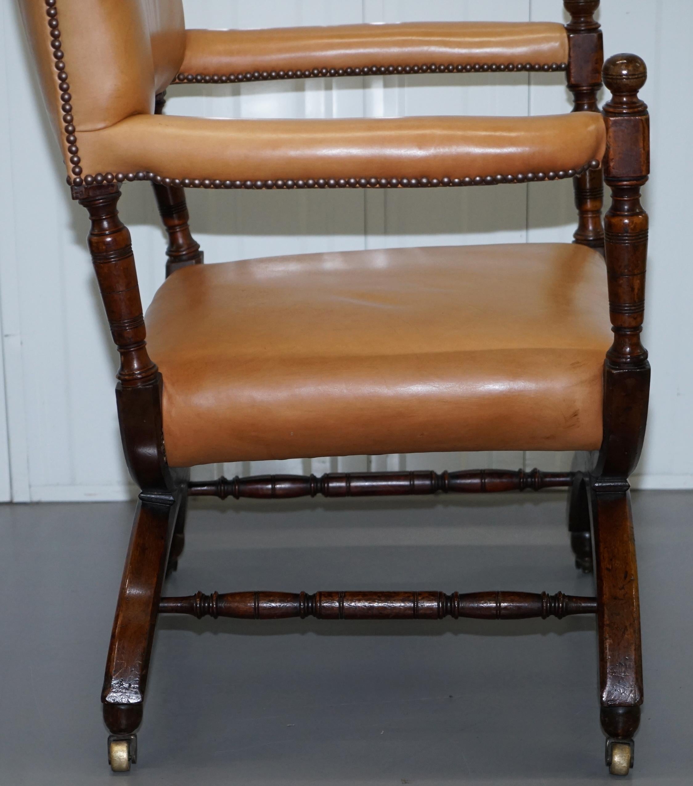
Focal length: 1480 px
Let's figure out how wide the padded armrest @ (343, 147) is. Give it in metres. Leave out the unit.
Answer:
0.057
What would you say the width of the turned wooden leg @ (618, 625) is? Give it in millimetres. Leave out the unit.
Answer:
45
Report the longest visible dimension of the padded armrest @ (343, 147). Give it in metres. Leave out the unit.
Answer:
0.502
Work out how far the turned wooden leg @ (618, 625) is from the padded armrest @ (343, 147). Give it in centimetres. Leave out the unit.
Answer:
59.0
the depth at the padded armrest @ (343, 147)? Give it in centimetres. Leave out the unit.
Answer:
141.2
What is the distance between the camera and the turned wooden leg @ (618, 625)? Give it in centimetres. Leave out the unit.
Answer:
158.0
